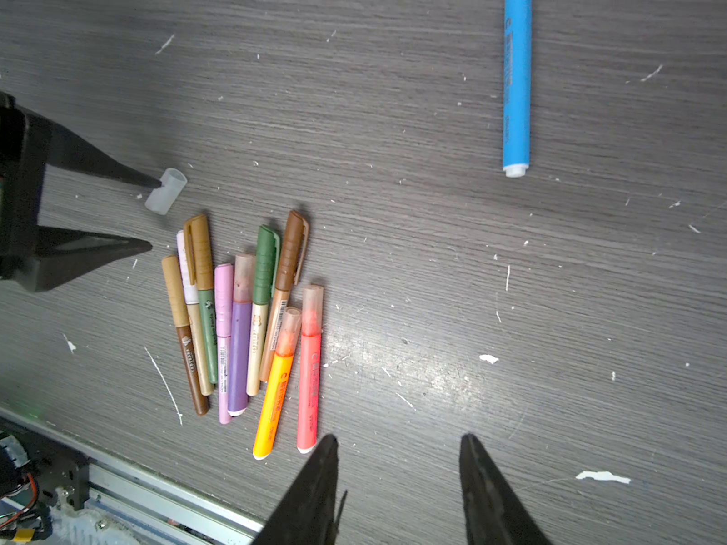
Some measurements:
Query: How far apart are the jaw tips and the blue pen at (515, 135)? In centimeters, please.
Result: 17.2
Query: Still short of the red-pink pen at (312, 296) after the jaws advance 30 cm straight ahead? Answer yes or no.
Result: no
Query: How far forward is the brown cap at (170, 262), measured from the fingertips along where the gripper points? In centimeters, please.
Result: 17.5
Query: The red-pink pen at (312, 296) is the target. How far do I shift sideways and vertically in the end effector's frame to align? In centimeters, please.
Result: 7.4 left and 3.2 down
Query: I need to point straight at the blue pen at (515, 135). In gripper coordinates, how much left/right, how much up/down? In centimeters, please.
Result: 6.5 right and 7.6 up
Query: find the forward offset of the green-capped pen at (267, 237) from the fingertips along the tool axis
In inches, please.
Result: 6.4
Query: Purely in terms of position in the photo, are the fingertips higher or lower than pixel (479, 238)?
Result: lower
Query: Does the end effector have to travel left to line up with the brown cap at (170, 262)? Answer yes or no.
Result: yes
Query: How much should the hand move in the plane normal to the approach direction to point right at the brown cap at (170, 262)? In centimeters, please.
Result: 20.5 left and 2.1 down
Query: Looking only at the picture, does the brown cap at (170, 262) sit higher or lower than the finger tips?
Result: higher
